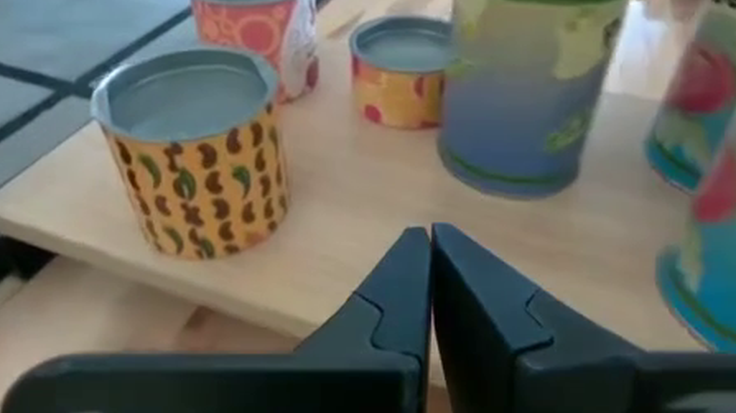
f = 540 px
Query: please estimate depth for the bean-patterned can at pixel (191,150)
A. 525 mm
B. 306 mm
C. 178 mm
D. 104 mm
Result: C.
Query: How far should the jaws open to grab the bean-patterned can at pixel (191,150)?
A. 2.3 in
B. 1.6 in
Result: A.
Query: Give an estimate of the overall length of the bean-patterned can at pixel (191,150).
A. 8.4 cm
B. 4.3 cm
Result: A.
